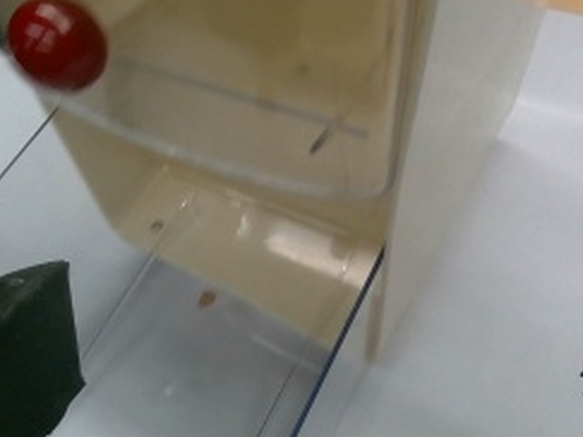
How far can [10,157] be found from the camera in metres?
0.298

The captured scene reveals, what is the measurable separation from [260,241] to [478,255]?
0.097 meters

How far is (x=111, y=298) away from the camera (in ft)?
0.755

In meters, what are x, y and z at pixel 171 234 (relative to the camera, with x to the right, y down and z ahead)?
(-0.057, 0.008, 0.245)

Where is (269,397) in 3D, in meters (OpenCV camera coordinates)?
(-0.008, 0.068, 0.195)

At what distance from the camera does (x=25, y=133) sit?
1.021 feet

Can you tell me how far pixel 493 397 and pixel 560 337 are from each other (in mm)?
38

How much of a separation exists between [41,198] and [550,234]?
0.251m

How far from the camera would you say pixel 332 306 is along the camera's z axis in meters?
0.216

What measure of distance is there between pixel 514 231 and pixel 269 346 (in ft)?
0.395

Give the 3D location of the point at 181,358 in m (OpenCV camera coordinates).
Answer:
(-0.045, 0.057, 0.208)

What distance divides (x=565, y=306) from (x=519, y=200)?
0.057 meters

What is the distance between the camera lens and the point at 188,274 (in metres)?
0.233

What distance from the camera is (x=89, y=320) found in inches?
8.83

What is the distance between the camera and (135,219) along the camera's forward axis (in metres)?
0.248

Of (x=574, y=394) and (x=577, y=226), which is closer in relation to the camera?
(x=574, y=394)

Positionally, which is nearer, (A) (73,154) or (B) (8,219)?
(A) (73,154)

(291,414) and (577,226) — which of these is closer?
(291,414)

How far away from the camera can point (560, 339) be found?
199mm

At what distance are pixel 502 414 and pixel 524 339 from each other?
0.106 feet

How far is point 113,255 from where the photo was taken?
0.245 meters
